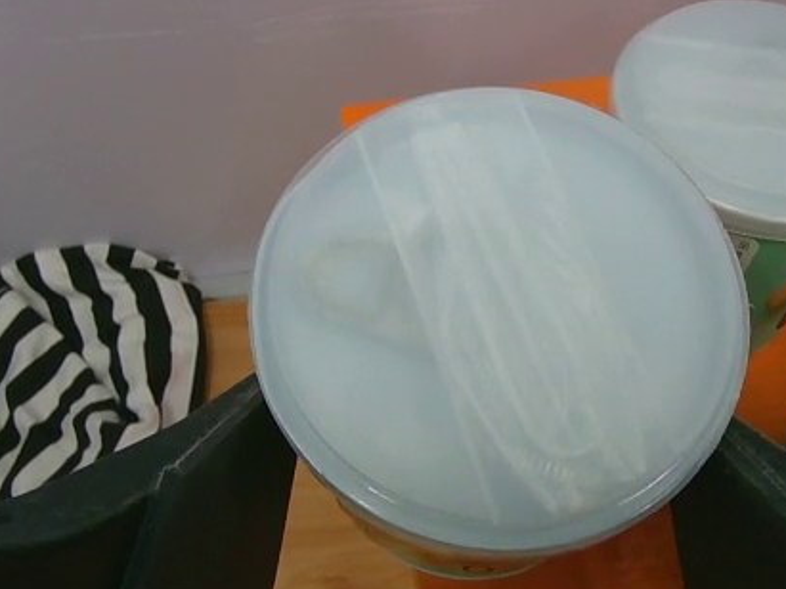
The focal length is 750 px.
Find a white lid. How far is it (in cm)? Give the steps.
Position in the image: (502, 343)
Endpoints: (326, 149), (671, 494)
Size in the image = √((671 − 326)² + (494 − 149)²) = 488 px
True size ≈ 7.7 cm
Depth = focal length × true size / size in the image = 750 × 7.7 / 488 = 11.8 cm
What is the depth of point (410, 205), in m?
0.120
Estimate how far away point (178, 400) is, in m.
0.537
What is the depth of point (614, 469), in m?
0.104
